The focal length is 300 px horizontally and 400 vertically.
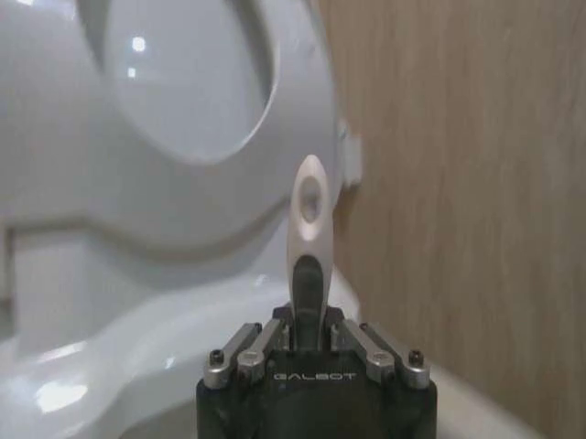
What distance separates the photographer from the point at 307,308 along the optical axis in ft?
0.522

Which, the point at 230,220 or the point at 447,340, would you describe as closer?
the point at 230,220

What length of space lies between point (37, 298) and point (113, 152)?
0.370 ft

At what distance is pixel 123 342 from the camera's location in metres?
0.277

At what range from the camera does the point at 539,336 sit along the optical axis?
46.2cm

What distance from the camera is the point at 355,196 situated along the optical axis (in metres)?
0.774

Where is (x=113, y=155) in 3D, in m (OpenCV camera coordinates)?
(-0.164, -0.045, 0.266)

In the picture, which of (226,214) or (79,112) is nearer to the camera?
(79,112)

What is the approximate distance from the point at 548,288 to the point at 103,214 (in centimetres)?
59.4

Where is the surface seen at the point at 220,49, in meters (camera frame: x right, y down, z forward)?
(-0.105, -0.176, 0.405)

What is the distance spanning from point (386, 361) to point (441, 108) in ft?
1.850

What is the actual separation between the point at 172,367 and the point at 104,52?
0.875 feet

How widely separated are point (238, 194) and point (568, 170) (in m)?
0.468

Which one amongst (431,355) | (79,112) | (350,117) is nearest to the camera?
(79,112)

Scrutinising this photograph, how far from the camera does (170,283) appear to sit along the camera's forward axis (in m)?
0.331

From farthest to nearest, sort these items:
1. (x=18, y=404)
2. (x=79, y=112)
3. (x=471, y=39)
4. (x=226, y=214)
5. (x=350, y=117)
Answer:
(x=350, y=117), (x=471, y=39), (x=226, y=214), (x=79, y=112), (x=18, y=404)

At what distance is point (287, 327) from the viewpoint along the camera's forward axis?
0.520 ft

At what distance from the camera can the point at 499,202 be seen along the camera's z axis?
0.504 meters

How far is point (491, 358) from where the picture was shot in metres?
0.519

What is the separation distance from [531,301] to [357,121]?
46.6 cm

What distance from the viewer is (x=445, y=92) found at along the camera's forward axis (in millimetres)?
575

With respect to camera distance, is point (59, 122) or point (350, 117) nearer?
point (59, 122)

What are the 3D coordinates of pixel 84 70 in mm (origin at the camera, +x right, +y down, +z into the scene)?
(-181, -97, 253)
